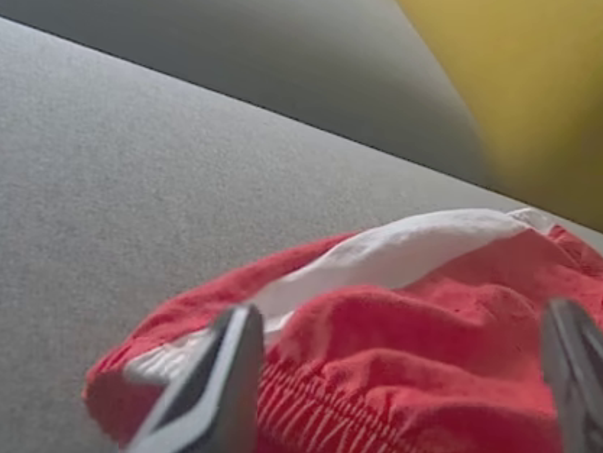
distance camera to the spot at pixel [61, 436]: 188 mm
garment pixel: [409, 423]
